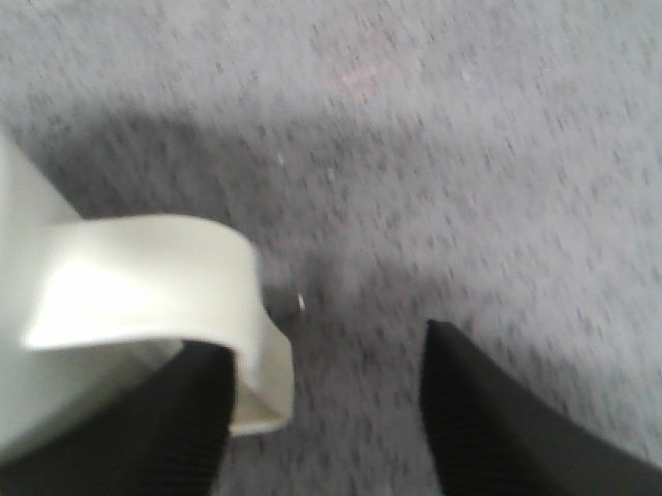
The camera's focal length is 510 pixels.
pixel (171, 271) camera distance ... 8.4 cm.
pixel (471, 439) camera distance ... 8.6 cm.
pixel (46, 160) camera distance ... 19.0 cm.
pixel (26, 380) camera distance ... 7.5 cm.
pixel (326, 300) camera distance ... 16.6 cm.
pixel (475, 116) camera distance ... 19.5 cm.
